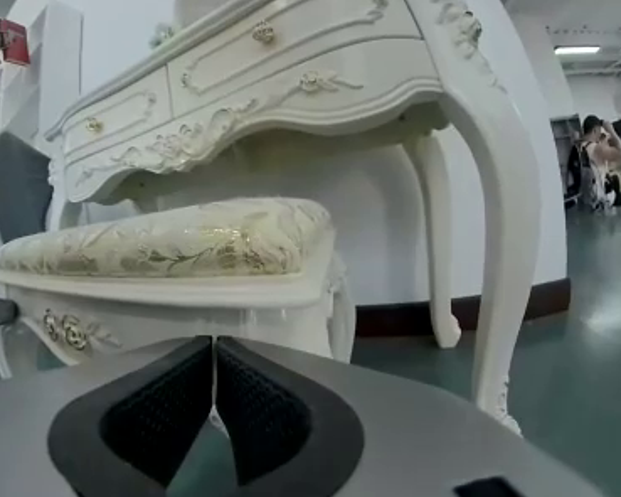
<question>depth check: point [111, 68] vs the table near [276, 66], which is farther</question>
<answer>point [111, 68]</answer>
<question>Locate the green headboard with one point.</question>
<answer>Not in this picture.</answer>
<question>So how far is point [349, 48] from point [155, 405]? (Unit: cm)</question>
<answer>37.0</answer>
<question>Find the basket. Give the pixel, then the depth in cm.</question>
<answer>Basket not visible.</answer>
